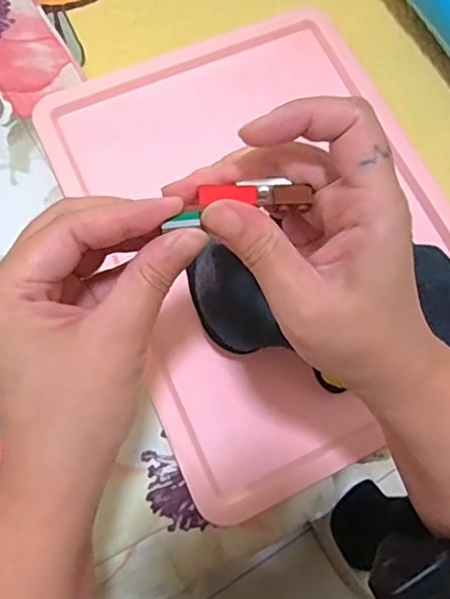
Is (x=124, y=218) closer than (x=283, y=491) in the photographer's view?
Yes

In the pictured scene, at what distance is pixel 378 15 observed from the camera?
43.6 centimetres

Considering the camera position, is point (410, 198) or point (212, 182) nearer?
point (212, 182)

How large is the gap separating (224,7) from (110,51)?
0.101m

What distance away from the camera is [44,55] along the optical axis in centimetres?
40.7

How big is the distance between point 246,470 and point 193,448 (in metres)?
0.035

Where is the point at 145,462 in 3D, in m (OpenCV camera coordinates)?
(-0.047, 0.095, 0.336)

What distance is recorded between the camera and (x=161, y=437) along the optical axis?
339 millimetres

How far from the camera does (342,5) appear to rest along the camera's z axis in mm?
435

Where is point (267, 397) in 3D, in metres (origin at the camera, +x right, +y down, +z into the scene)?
(0.026, 0.061, 0.359)

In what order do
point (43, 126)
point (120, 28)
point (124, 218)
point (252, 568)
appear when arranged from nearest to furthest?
point (124, 218) → point (43, 126) → point (120, 28) → point (252, 568)

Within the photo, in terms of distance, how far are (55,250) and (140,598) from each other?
0.233 metres

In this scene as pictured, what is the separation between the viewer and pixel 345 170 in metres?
0.215

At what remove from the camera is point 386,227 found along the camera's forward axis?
0.712 ft

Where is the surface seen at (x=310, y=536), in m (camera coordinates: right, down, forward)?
(0.110, 0.305, 0.754)

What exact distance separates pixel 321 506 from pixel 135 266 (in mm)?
219

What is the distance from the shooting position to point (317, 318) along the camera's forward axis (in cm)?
22.1

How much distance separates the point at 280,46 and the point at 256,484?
314mm

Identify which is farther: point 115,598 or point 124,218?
point 115,598

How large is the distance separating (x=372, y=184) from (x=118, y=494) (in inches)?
9.04

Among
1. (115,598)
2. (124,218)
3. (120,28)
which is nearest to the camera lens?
(124,218)

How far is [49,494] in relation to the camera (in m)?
0.215

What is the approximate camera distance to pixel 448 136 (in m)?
0.412
